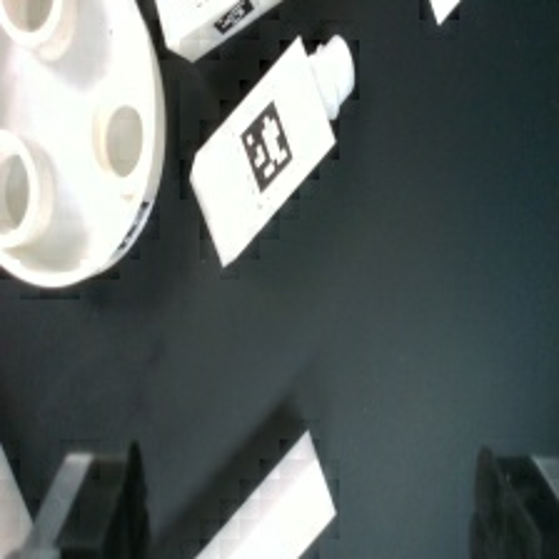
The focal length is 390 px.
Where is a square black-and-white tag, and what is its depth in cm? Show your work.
Position in the image: (265, 145)
Edges: (249, 153), (284, 141)
Apparent size = √((284 − 249)² + (153 − 141)²) = 37 px
Actual size ≈ 1.9 cm
Depth = focal length × actual size ÷ apparent size = 390 × 1.9 ÷ 37 = 20.0 cm
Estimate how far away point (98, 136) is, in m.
0.213
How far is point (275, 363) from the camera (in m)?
0.242
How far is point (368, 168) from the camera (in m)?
0.242
